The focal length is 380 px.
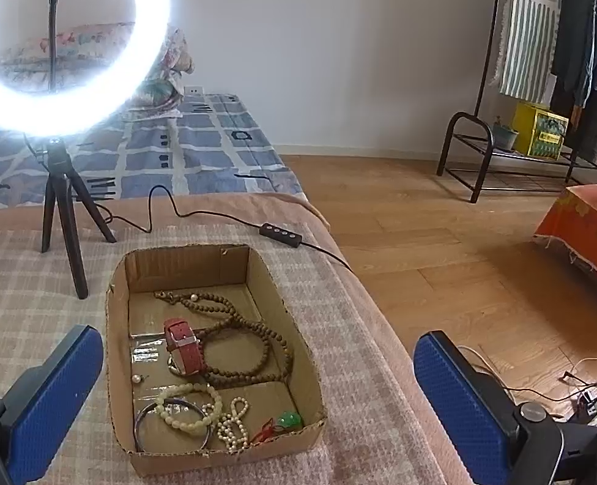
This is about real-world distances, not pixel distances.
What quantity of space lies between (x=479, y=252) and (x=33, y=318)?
1.380 meters

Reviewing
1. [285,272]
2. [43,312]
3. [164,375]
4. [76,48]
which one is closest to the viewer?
[164,375]

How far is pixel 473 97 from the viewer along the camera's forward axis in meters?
1.996

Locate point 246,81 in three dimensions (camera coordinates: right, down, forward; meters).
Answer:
(-0.231, -0.747, 1.621)

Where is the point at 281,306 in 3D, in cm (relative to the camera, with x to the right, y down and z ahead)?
(-1.8, 6.6, 39.0)

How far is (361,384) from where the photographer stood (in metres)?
0.382

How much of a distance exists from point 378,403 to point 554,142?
6.984 feet

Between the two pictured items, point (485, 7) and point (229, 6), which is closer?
point (229, 6)

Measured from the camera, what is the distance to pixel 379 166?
1.914 meters

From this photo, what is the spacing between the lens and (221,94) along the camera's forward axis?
156.2 cm

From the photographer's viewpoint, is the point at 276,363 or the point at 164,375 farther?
the point at 276,363

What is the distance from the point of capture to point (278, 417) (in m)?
0.328

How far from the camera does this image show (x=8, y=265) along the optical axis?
0.432 meters

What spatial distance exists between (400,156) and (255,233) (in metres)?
1.694

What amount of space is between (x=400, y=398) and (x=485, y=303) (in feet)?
2.759

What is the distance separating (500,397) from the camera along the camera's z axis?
76 mm

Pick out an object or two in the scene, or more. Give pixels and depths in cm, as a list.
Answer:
- cardboard box [215, 356]: 38.3 cm

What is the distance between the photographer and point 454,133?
1.932 m
